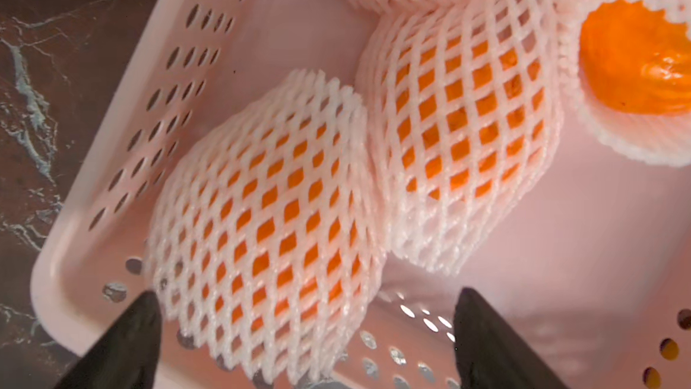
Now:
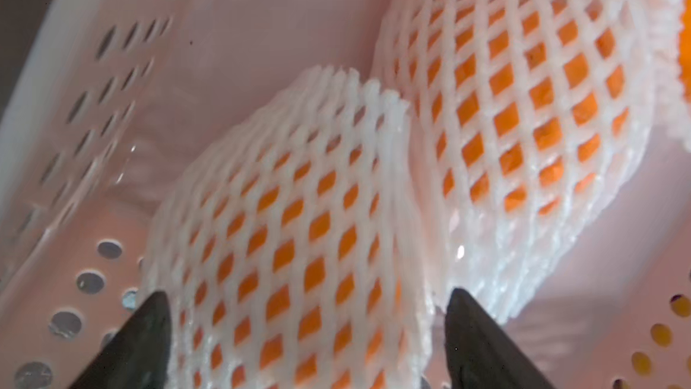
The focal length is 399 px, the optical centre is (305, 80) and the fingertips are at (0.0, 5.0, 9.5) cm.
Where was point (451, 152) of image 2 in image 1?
[413, 136]
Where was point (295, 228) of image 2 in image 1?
[278, 179]
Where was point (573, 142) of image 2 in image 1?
[502, 138]
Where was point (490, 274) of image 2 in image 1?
[436, 233]
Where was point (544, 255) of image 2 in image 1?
[479, 222]
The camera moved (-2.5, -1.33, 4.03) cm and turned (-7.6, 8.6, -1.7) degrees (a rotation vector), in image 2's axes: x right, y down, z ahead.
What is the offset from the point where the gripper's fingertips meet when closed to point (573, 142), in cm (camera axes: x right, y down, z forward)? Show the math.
In image 1: (502, 138)
Lens distortion: small
Corrected for the turn = (502, 138) rotated by (7.6, -8.6, 1.7) degrees = (430, 87)
Parallax in x = 430 − 573 = -143 px
Pixels from centre = 430 − 305 = 125 px
Depth = (focal length × move right − pixels from centre × move ahead) / parallax = (399 × (-2.5) − 125 × 4.03) / (-143) = (-997.5 − 503.75) / (-143) = -1501.25 / (-143) = 10.5 cm
Right of the camera = (x − centre x) × depth / focal length = (573 − 305) × 10.5 / 399 = 7.1 cm
Down from the camera = (y − centre y) × depth / focal length = (142 − 80) × 10.5 / 399 = 1.6 cm
Offset = (right, down, depth) − fingertips = (7.1, 1.6, 10.5) − (0.0, 5.0, 9.5) = (7.1, -3.4, 1.0) cm
Between the fingers? no
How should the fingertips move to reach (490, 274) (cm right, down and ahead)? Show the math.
In image 1: (436, 233)
Lens distortion: small
Corrected for the turn = (436, 233) rotated by (7.6, -8.6, 1.7) degrees = (365, 173)
Parallax in x = 365 − 490 = -125 px
Pixels from centre = 365 − 305 = 60 px
Depth = (focal length × move right − pixels from centre × move ahead) / parallax = (399 × (-2.5) − 60 × 4.03) / (-125) = (-997.5 − 241.8) / (-125) = -1239.3 / (-125) = 9.9 cm
Right of the camera ≈ 4.6 cm
Down from the camera ≈ 4.5 cm
Offset = (right, down, depth) − fingertips = (4.6, 4.5, 9.9) − (0.0, 5.0, 9.5) = (4.6, -0.5, 0.4) cm
Between the fingers? maybe
